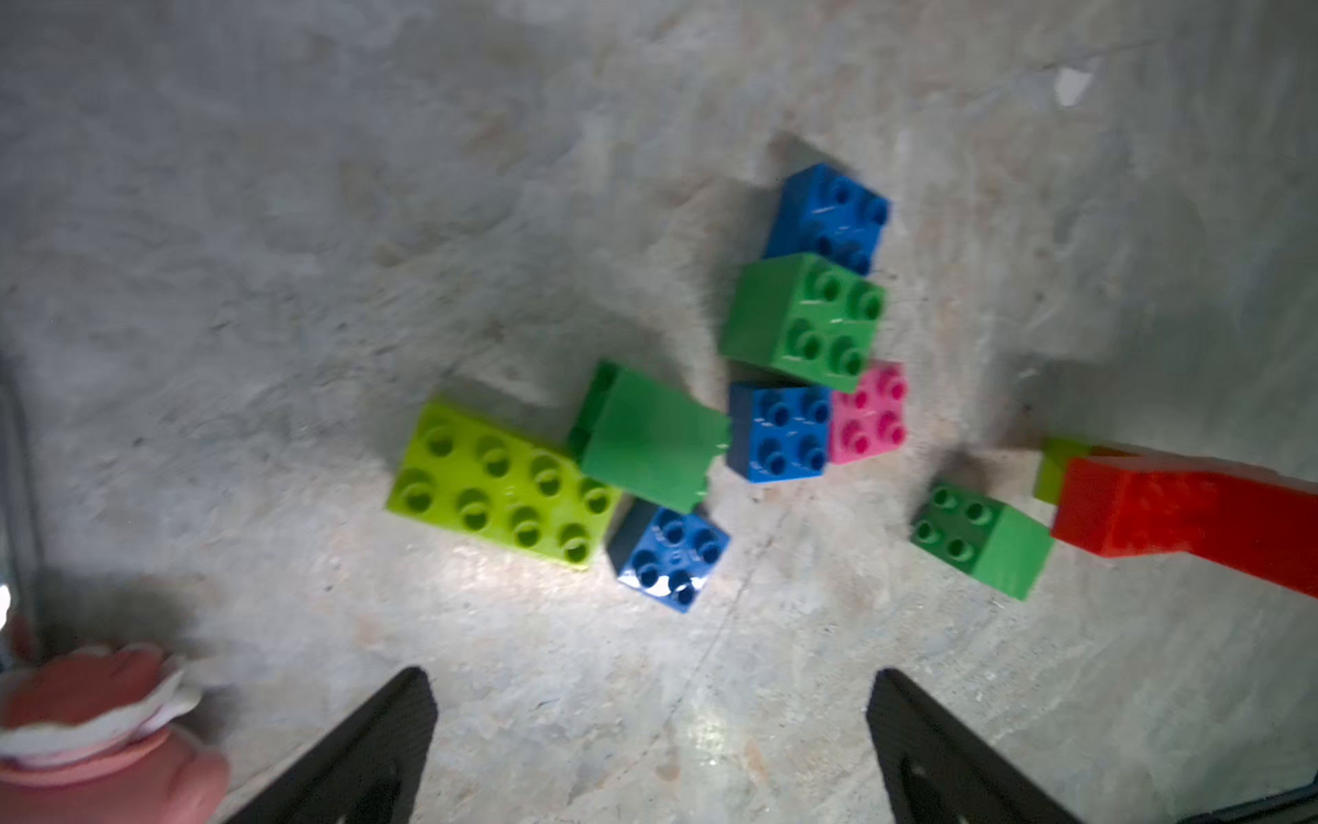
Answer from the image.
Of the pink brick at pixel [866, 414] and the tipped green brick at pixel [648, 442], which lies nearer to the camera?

the tipped green brick

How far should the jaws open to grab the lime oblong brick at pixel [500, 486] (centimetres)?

~3.1 centimetres

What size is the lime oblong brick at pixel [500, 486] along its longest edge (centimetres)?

~6.3 centimetres

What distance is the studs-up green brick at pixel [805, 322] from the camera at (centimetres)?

~13.6 centimetres

